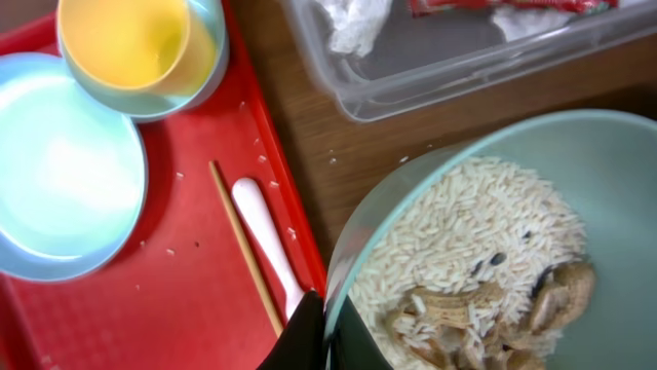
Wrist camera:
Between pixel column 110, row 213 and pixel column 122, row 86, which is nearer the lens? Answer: Pixel column 122, row 86.
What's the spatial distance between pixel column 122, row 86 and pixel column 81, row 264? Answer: 17.7cm.
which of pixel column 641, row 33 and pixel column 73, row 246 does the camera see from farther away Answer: Pixel column 73, row 246.
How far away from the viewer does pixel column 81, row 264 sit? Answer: 28.8cm.
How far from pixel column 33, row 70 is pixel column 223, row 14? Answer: 17.8cm.
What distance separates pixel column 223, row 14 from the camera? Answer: 24.5cm.
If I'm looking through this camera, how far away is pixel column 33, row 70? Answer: 27.9cm.
